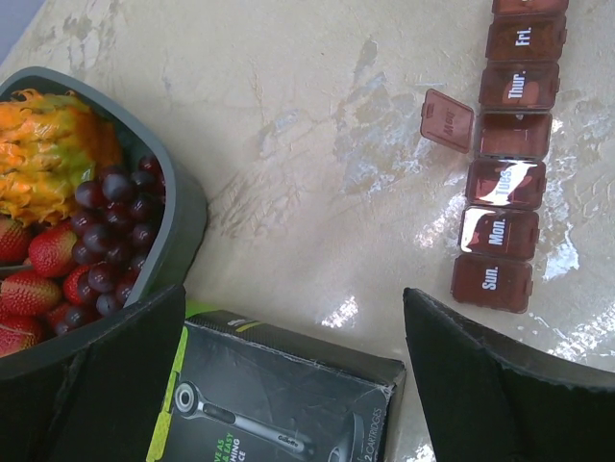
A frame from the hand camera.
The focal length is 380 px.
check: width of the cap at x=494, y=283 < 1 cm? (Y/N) N.
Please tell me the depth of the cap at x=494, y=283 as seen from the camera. The camera is 0.204 m from the cap at x=494, y=283.
